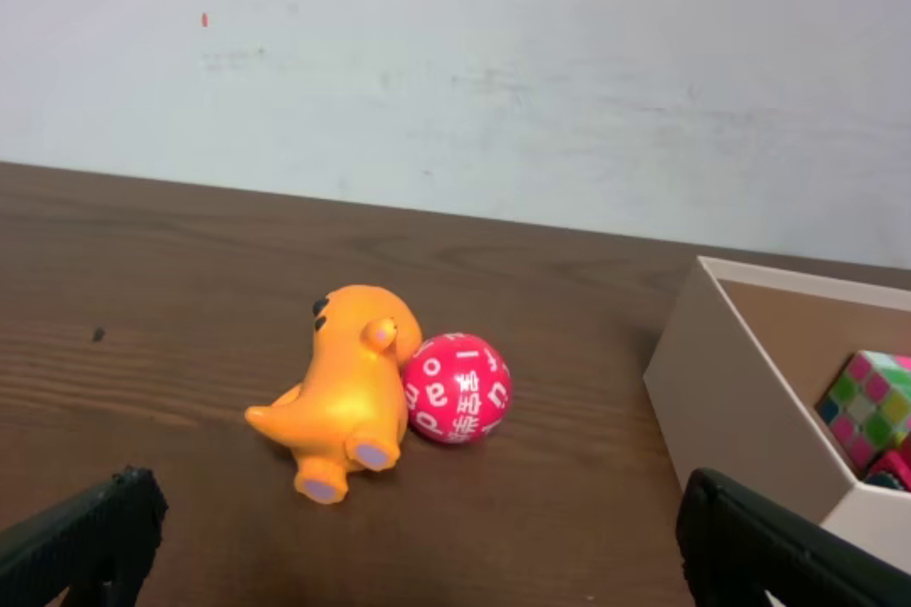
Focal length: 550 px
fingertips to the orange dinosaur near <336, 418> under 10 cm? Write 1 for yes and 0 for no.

0

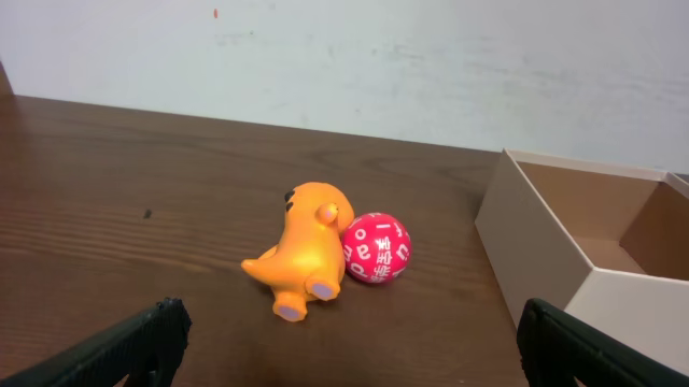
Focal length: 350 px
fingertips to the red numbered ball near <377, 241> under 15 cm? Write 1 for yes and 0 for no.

0

